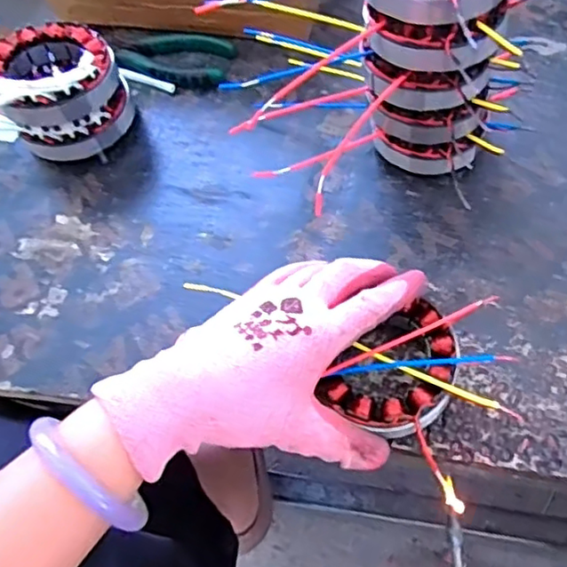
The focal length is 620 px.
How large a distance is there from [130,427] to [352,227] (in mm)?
213

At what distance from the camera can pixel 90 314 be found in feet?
1.433

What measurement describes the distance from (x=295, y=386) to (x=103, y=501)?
9.9 cm

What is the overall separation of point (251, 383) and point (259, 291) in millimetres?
68

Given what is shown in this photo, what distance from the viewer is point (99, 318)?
43.3 cm

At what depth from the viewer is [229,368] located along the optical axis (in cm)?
30.7

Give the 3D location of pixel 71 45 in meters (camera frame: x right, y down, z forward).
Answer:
(-0.156, -0.179, 0.483)

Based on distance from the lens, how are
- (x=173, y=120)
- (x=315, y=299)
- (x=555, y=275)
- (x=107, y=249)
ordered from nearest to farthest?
1. (x=315, y=299)
2. (x=555, y=275)
3. (x=107, y=249)
4. (x=173, y=120)

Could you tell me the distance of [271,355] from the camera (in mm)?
312

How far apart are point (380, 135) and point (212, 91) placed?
16.2 centimetres

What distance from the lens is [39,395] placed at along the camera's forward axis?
41.6 centimetres

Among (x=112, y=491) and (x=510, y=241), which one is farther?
(x=510, y=241)

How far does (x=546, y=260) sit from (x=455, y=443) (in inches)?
5.46

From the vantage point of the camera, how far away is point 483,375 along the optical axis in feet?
1.216

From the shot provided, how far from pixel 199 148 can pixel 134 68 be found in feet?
0.295

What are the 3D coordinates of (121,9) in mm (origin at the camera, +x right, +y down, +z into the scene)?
(-137, -236, 543)

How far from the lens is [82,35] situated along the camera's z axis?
18.71 inches

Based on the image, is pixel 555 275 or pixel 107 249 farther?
pixel 107 249

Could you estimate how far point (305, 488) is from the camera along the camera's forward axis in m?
0.768

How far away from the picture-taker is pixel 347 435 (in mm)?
336

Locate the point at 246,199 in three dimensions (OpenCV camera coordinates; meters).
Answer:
(-0.026, -0.063, 0.468)

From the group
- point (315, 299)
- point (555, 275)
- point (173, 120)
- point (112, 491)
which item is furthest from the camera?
point (173, 120)
